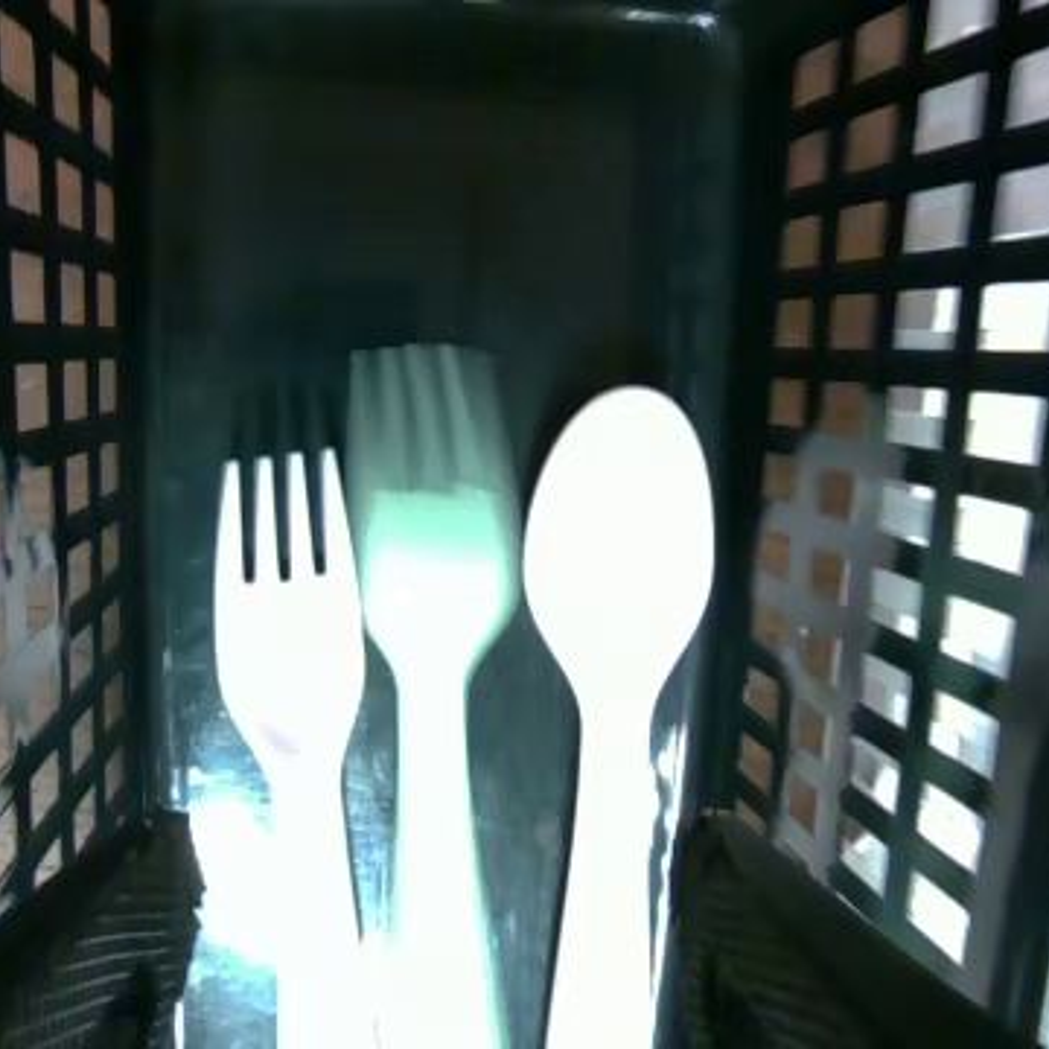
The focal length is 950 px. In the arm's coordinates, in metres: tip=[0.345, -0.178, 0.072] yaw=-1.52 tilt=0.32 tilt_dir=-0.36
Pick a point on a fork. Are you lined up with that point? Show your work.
Fork: pixel (289, 642)
Spot straight below the gripper: (365, 659)
Gap right in the picture ≈ -0.012 m
Gap up in the picture ≈ 0.003 m
Picture right, in the arm's axes = (cos(yaw), sin(yaw)) = (cos(-1.52), sin(-1.52)) = (0.051, -0.999)
Picture up, in the arm's axes = (-sin(yaw), cos(yaw)) = (0.999, 0.051)
Move = gap right × picture right + gap up × picture up = -0.012 × (0.051, -0.999) + 0.003 × (0.999, 0.051) = (0.002, 0.012) m
Goal = tip + move = (0.345, -0.178) + (0.002, 0.012) = (0.347, -0.166) m
Distance to move = √(0.002² + 0.012²) = 0.012 m
Lined up (within 0.02 m)? 0.012 < 0.02, so yes
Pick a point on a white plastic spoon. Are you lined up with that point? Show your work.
White plastic spoon: pixel (622, 523)
Spot straight below the gripper: (365, 659)
Gap right in the picture ≈ 0.043 m
Gap up in the picture ≈ 0.024 m
Picture right, in the arm's axes = (cos(yaw), sin(yaw)) = (cos(-1.52), sin(-1.52)) = (0.051, -0.999)
Picture up, in the arm's axes = (-sin(yaw), cos(yaw)) = (0.999, 0.051)
Move = gap right × picture right + gap up × picture up = 0.043 × (0.051, -0.999) + 0.024 × (0.999, 0.051) = (0.026, -0.042) m
Goal = tip + move = (0.345, -0.178) + (0.026, -0.042) = (0.371, -0.220) m
Distance to move = √(0.026² + (-0.042)²) = 0.049 m
Lined up (within 0.02 m)? 0.049 ≥ 0.02, so no
